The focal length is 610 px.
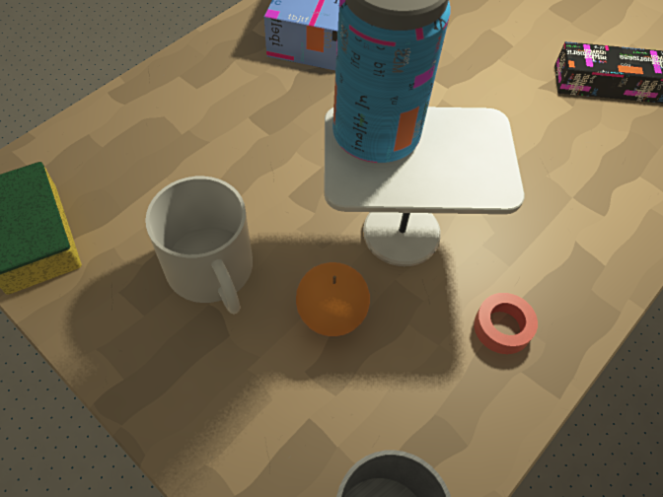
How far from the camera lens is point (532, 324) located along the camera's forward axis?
54.9cm

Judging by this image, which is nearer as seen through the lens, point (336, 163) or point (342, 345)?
point (336, 163)

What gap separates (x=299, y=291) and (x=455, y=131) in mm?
191

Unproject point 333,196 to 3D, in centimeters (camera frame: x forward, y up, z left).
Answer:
(48.6, 4.1, -0.2)

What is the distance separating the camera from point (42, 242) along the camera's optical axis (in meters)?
0.551

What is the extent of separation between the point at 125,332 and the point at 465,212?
1.036ft

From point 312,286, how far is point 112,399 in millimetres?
195

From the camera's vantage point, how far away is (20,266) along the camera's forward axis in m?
0.541

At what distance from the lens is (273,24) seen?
2.300 ft

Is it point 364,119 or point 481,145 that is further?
point 481,145

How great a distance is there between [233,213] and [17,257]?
19.4cm

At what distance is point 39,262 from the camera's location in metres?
0.549

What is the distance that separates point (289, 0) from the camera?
27.98 inches

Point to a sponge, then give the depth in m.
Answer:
(22, 228), 0.558 m

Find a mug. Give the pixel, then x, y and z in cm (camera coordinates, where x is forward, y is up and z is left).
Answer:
(198, 230), at (60.6, 1.8, 13.1)

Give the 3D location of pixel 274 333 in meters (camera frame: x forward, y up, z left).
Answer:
(0.556, -0.077, 0.051)

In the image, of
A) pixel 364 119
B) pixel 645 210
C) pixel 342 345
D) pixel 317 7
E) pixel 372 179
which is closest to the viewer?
pixel 364 119

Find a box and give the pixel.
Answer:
(640, 74)

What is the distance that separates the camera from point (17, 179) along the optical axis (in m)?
0.586

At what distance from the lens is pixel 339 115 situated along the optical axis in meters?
0.480
